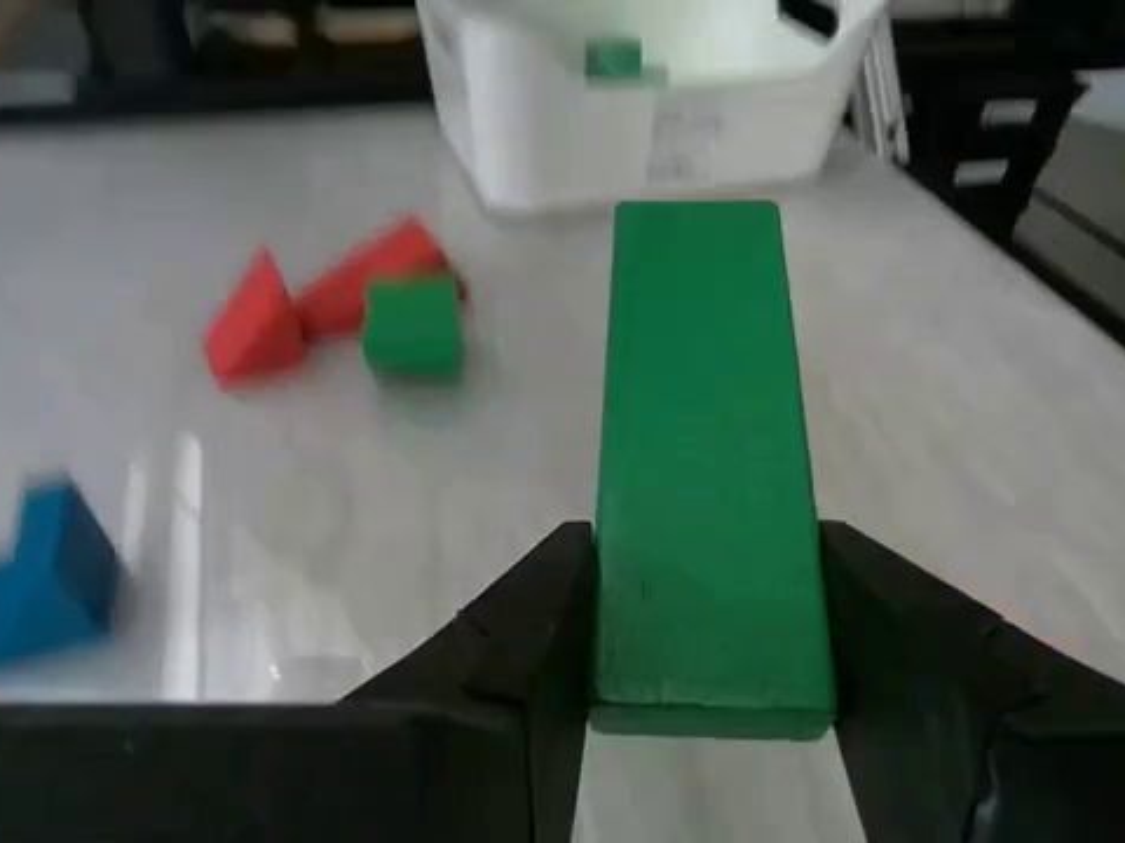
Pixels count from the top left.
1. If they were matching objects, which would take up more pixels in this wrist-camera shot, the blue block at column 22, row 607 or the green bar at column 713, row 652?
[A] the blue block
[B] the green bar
[B]
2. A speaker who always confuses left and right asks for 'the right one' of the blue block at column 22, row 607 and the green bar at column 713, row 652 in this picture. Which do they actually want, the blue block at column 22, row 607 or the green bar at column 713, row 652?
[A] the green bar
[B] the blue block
[B]
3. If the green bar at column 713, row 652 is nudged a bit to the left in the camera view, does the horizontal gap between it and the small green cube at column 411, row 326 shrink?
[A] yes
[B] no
[A]
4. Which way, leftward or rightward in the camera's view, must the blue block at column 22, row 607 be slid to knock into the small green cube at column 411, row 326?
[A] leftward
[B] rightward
[B]
